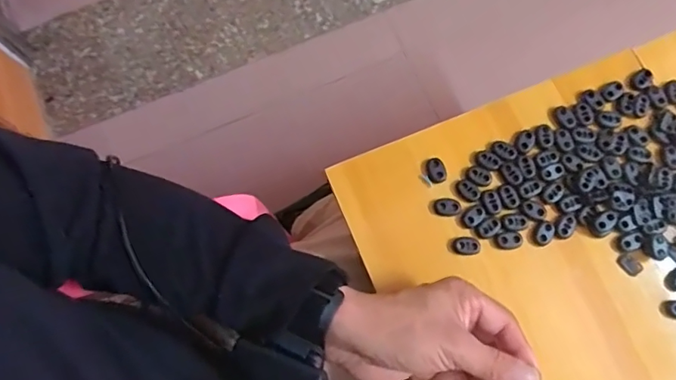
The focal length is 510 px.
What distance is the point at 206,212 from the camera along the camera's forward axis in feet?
1.217

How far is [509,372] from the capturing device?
33.1 cm

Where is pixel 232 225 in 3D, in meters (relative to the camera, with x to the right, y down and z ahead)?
(-0.077, 0.026, 0.372)

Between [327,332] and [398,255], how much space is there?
114 mm

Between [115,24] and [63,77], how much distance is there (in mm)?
143

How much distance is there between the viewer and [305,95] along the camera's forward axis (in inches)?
39.10

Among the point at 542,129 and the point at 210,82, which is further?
the point at 210,82

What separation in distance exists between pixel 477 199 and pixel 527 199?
41 millimetres

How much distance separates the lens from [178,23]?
3.417 ft

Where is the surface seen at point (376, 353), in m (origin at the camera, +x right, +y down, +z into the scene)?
(0.025, 0.107, 0.333)

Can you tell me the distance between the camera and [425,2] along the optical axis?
1.032 metres

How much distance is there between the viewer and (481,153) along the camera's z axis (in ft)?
1.429

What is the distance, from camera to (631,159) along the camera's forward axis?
43.4cm

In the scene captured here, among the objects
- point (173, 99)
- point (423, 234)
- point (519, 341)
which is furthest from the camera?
point (173, 99)

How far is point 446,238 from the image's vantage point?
0.423m

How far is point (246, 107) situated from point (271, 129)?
0.063m

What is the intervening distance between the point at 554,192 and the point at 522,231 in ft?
0.143

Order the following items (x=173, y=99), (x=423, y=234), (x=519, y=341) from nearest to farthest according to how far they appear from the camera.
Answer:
(x=519, y=341) < (x=423, y=234) < (x=173, y=99)

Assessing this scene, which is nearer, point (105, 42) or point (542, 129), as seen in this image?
point (542, 129)

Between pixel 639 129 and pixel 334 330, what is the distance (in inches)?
12.49

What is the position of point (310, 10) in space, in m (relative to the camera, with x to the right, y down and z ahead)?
(-0.054, -0.354, 1.008)

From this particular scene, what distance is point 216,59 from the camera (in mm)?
974

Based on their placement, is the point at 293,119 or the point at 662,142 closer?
the point at 662,142
